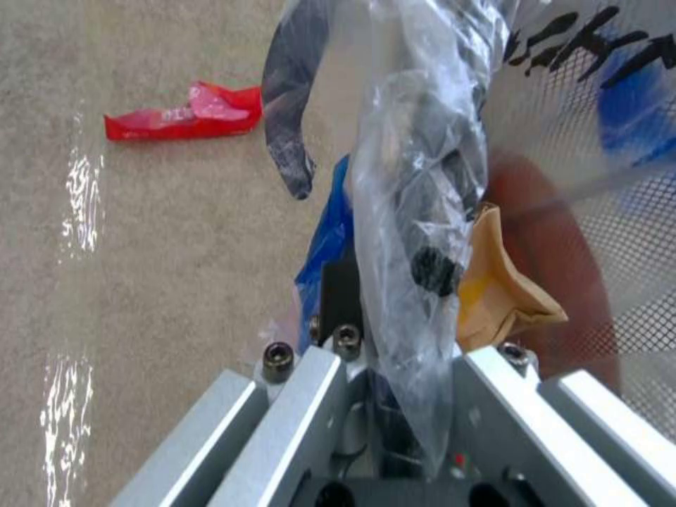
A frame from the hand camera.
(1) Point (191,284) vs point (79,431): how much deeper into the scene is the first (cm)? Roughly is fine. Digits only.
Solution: 8
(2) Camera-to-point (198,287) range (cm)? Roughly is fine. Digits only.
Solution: 44
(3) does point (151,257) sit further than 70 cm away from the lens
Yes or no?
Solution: no
